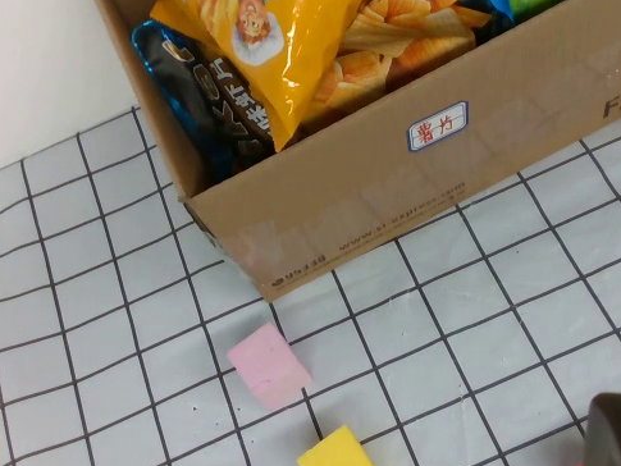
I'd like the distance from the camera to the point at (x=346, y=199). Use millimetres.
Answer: ~455 mm.
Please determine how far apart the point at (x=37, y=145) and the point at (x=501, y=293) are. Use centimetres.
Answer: ~38.6 cm.
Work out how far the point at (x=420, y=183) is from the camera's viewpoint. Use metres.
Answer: ~0.480 m.
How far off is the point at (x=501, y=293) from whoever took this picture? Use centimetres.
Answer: ~49.7 cm.
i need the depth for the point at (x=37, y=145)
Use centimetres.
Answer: ~63.8 cm.
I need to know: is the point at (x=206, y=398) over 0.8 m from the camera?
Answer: Nope.
